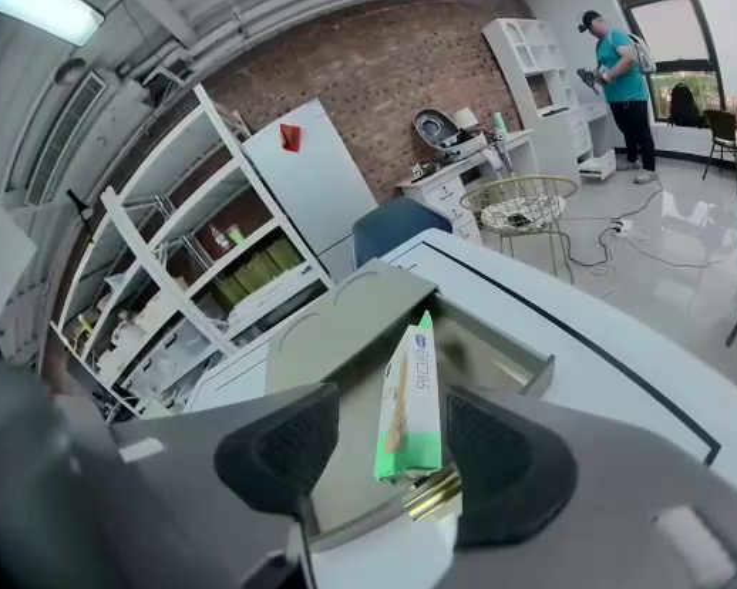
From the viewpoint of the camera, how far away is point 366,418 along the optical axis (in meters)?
0.204

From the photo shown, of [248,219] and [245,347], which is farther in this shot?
[248,219]

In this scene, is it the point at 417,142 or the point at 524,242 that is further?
the point at 417,142

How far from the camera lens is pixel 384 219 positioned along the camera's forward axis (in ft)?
2.909

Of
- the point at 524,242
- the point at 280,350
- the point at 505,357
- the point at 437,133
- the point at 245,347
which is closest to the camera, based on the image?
the point at 505,357

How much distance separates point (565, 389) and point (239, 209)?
2140 mm

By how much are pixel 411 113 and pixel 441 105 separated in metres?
0.326

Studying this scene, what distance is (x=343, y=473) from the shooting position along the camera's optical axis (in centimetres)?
17.1

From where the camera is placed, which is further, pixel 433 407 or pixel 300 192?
pixel 300 192

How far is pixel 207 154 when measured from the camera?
1364 mm

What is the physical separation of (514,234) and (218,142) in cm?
217.9

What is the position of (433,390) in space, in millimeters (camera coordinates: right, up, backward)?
(41, -63, -131)

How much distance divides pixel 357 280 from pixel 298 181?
3.677ft

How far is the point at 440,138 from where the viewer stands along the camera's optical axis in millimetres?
1551

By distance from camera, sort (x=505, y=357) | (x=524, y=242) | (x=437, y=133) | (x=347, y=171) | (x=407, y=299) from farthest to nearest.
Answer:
(x=437, y=133), (x=524, y=242), (x=347, y=171), (x=407, y=299), (x=505, y=357)

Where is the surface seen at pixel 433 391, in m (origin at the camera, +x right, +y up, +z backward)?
(0.041, -0.064, -0.130)

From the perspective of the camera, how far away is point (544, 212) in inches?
30.34

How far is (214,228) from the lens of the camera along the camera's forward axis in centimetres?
124.6

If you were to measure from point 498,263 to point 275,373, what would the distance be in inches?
13.57

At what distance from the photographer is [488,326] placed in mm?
167

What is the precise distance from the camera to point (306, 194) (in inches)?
47.92

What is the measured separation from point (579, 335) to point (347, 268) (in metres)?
1.407

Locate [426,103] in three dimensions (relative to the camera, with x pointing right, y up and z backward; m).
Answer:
(0.497, 1.760, -1.502)
